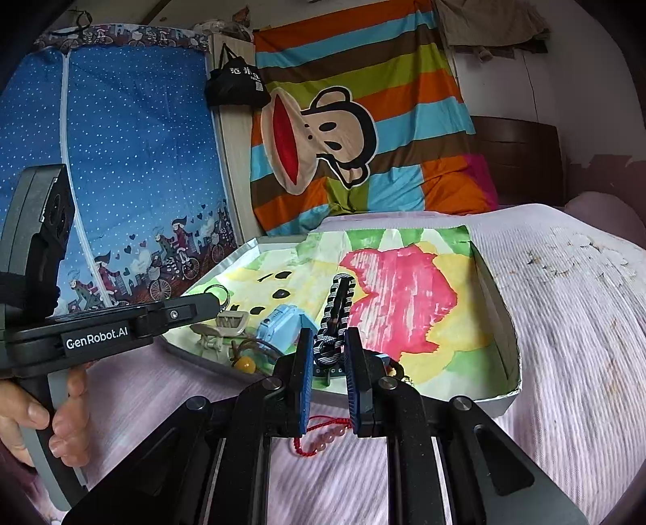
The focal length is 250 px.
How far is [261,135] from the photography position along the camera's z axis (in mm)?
1253

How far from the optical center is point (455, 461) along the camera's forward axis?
0.147 ft

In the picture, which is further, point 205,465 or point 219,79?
point 219,79

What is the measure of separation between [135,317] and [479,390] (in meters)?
0.220

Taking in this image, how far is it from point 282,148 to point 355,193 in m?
0.490

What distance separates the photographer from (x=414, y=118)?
108.7cm

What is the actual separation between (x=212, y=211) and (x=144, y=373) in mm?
980

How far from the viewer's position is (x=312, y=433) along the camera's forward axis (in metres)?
0.147

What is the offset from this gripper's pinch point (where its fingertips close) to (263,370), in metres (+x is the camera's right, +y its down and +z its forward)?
(-0.049, 0.040, 0.050)

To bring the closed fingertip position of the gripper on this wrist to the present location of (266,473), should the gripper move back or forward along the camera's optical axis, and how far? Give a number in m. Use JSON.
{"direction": "back", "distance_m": 0.081}

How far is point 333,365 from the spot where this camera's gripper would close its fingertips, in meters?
0.015

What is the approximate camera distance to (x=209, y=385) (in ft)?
0.635

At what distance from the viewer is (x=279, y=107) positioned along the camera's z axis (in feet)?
3.972

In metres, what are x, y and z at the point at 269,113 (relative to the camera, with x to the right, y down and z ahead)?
(-0.326, -0.936, 1.220)

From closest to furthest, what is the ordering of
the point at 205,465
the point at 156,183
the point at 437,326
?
the point at 205,465, the point at 437,326, the point at 156,183

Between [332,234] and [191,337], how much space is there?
9.56 inches

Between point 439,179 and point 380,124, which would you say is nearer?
point 439,179

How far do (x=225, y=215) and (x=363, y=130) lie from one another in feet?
2.923

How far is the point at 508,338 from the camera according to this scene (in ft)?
0.524

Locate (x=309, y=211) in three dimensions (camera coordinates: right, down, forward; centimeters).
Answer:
(-7.5, -30.7, 122.0)

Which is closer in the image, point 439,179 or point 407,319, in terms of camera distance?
point 407,319

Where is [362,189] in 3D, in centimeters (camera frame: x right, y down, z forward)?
(19.2, -41.4, 118.6)

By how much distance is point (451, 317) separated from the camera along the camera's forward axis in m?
0.224

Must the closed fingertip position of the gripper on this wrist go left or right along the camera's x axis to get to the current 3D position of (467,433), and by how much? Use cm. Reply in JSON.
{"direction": "right", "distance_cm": 4.0}

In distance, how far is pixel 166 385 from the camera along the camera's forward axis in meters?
0.188

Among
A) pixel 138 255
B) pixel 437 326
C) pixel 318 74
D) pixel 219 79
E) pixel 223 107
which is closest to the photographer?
pixel 437 326
